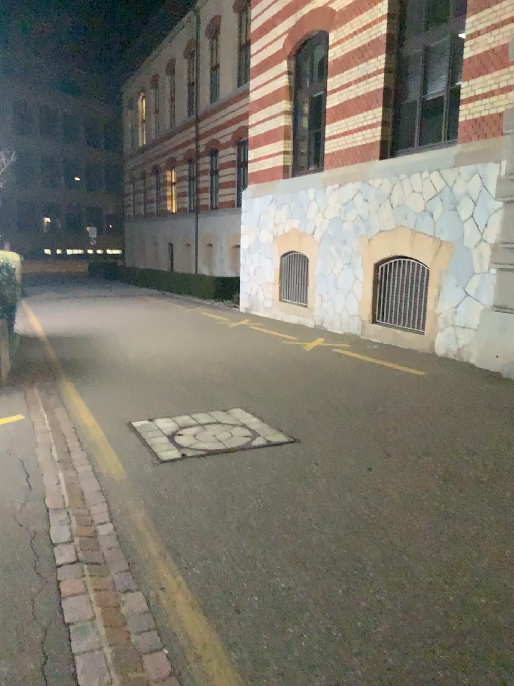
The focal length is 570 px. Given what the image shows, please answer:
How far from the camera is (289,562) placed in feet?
8.95

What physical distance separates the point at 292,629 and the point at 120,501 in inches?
58.8

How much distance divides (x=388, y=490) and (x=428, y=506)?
0.95ft

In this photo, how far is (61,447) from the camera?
4.24 meters

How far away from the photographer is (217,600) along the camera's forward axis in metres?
2.44

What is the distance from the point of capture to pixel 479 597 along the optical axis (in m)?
2.44

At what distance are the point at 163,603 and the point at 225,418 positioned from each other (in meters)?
2.61

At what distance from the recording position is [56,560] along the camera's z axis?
2.69 m

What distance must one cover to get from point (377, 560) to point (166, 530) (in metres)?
1.11

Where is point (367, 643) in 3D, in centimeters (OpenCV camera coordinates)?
(42, 116, 216)

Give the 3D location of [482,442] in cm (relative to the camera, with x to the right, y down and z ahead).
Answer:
(171, 81, 433)

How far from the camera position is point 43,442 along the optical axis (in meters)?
4.34

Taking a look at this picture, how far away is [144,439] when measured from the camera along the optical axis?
14.7ft

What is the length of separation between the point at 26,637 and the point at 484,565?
6.61 feet

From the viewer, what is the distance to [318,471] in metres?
3.84

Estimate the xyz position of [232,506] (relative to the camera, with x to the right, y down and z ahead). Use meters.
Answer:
(-0.13, 1.00, 3.33)

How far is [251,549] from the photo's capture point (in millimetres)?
2854
